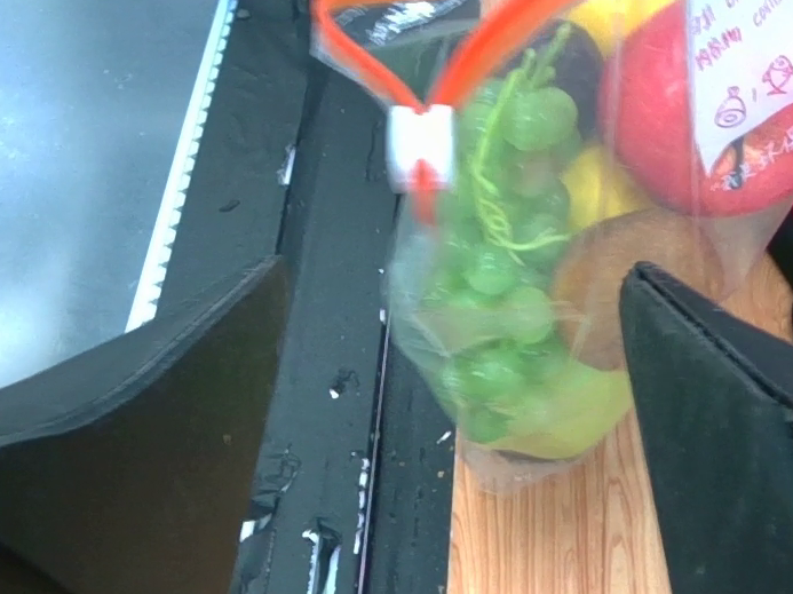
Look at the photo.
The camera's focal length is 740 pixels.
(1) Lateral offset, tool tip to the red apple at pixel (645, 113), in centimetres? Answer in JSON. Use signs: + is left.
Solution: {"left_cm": -5.3}
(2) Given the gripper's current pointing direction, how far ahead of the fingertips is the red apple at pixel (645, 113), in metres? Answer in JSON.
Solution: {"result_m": 0.062}
